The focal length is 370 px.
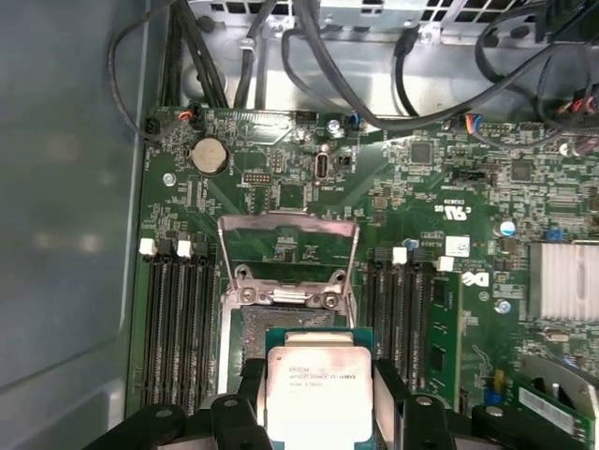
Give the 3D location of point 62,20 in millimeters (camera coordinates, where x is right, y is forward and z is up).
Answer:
(-93, 145, 83)

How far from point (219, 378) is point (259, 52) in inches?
7.86

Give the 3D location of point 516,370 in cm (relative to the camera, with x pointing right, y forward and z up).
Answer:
(12.3, 20.6, -7.9)

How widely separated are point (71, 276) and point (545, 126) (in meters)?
0.26

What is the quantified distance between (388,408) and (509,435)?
0.04 m

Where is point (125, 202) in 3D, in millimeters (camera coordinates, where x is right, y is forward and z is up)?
(-95, 206, 15)

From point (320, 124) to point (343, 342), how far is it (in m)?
0.13

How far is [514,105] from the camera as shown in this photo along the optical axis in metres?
0.23

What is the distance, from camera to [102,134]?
0.18m

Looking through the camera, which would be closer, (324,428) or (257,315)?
(324,428)

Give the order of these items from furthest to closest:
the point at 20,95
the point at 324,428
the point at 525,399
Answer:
the point at 525,399 > the point at 324,428 > the point at 20,95

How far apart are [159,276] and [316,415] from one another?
11.7 cm

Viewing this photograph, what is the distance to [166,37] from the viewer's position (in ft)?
0.78

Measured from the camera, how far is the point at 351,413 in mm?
149

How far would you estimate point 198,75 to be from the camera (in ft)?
0.76

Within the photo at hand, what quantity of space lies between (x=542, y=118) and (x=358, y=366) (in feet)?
0.57

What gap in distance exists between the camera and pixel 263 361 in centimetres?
14.9

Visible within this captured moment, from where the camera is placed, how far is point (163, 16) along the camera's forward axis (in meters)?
0.23

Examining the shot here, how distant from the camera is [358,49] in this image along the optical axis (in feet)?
0.77

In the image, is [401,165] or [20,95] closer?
[20,95]

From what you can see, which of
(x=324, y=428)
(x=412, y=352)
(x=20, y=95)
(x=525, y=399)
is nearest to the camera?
(x=20, y=95)

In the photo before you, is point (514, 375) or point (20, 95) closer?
point (20, 95)

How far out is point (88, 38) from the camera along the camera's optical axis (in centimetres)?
16.3
